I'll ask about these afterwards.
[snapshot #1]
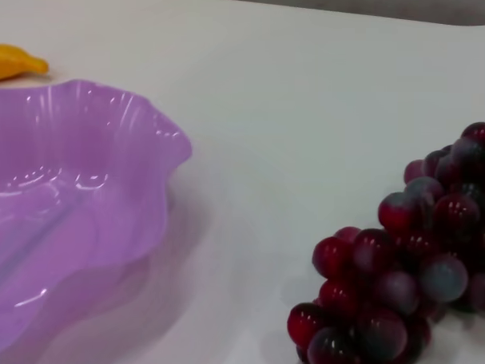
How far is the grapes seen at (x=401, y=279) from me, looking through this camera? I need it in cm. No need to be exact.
The grapes seen at (x=401, y=279) sits about 20 centimeters away.

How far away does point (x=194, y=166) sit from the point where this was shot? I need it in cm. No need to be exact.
I'd estimate 34 centimeters.

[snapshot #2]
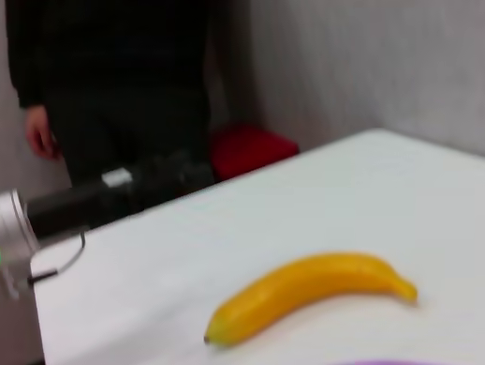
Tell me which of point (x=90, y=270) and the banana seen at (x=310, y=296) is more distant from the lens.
Farther: point (x=90, y=270)

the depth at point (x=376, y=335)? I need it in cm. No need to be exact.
Around 48 centimeters.

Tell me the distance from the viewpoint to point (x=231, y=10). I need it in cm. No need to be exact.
It's roughly 133 centimeters from the lens.

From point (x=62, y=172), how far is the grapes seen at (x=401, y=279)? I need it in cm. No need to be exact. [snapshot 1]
Best guess: 24 centimeters.

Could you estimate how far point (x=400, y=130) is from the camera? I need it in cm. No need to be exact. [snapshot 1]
34 centimeters, roughly.

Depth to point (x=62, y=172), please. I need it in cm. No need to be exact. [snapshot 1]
Close to 33 centimeters.

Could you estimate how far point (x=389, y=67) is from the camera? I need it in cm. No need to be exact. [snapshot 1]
Maybe 42 centimeters.

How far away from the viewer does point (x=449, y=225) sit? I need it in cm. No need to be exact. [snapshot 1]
Close to 21 centimeters.

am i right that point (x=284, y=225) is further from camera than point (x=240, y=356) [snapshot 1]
Yep.

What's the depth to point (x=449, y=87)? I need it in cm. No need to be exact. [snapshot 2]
Roughly 75 centimeters from the viewpoint.

